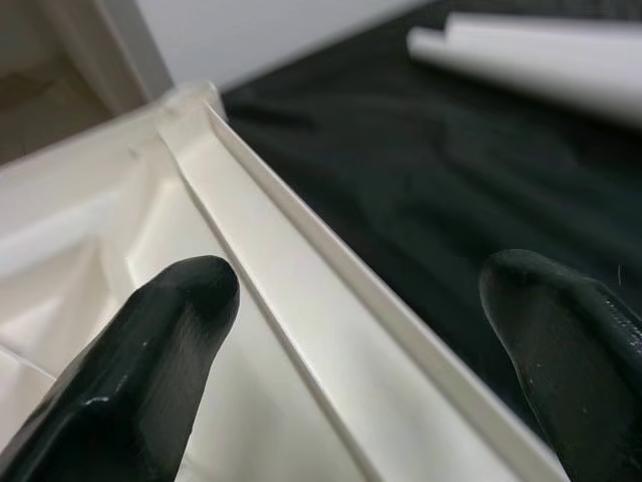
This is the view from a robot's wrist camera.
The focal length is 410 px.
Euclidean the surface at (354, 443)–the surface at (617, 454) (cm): 12.2
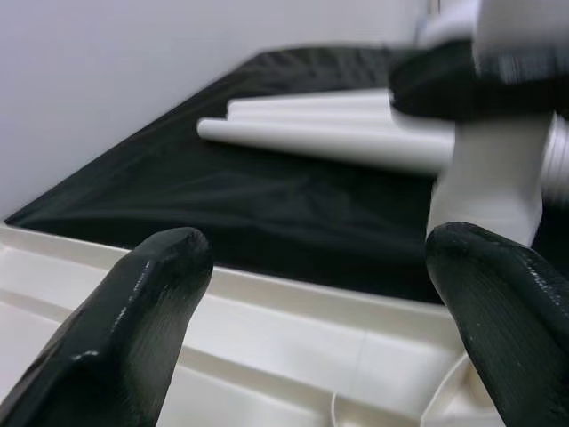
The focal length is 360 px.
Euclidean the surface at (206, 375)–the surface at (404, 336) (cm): 11.9
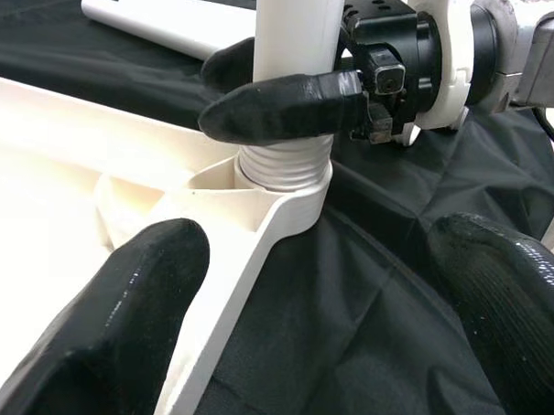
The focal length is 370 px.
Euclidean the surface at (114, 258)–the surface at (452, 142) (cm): 28.3
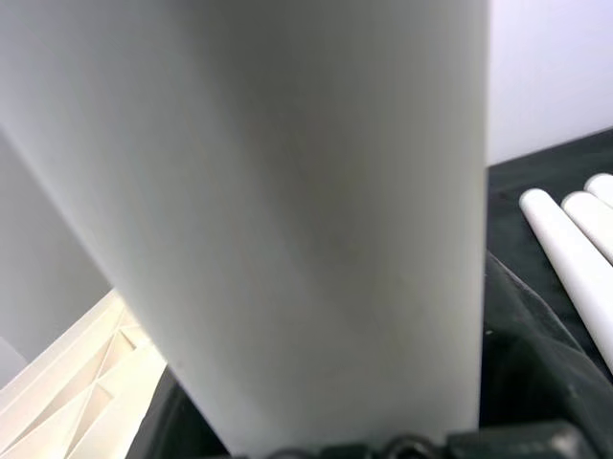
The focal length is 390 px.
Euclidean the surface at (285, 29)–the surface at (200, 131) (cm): 1.4
